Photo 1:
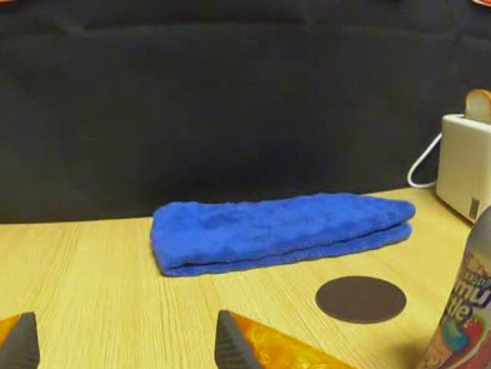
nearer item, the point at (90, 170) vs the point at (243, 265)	the point at (243, 265)
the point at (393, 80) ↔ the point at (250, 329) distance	23 inches
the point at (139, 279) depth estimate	18 inches
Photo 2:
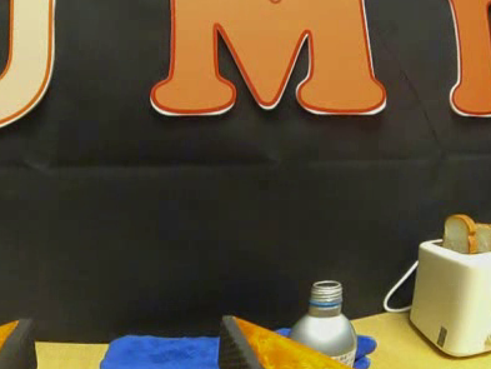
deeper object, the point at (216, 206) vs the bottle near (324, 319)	the point at (216, 206)
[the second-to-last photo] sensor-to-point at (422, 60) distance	23 inches
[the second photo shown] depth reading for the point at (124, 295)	22 inches
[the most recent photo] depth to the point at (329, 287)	12 inches
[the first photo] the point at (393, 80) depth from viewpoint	24 inches
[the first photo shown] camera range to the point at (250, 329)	6 inches
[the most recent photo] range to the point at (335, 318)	12 inches
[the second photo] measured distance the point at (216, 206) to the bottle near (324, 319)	12 inches
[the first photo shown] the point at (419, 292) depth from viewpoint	16 inches
